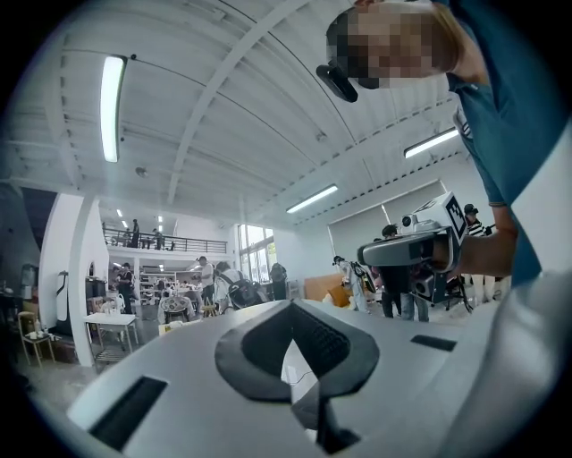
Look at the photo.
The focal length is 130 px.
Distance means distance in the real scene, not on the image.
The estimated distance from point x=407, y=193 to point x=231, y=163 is 13ft.
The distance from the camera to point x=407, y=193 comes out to 9ft.
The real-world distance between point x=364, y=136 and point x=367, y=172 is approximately 3ft.
